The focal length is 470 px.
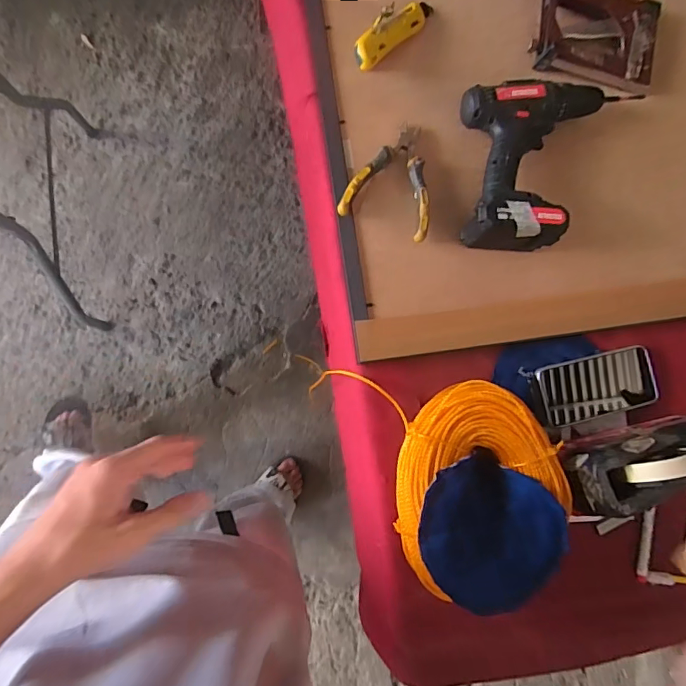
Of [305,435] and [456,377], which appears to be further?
[305,435]

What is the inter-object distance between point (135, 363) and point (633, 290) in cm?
117.3

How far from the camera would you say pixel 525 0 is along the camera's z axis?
24.74 inches

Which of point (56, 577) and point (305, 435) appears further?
point (305, 435)

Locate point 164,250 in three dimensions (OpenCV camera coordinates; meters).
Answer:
(-0.514, -0.267, 1.328)

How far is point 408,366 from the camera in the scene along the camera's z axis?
0.590 meters

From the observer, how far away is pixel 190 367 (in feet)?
4.271

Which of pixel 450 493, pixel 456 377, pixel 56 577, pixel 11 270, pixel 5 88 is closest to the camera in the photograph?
pixel 56 577

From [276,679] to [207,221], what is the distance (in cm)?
122.9

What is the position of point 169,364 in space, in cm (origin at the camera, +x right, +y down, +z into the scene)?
(-48.5, 5.9, 129.4)

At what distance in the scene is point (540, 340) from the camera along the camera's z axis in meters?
0.605

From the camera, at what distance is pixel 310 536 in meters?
1.310

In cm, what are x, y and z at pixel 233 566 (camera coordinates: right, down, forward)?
(-11.9, 24.2, 50.6)

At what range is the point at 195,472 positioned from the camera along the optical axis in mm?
1266

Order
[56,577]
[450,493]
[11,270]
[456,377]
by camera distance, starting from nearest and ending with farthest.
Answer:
[56,577] < [450,493] < [456,377] < [11,270]

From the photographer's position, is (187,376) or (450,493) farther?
(187,376)

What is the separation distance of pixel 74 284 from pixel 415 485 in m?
1.174

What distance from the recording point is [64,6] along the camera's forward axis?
4.542 ft

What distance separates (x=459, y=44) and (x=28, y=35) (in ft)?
4.664

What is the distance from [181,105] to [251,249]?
1.600 feet

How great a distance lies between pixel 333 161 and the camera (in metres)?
0.581

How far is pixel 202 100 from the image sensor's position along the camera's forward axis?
4.508ft

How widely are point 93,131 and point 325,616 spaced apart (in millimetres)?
1530
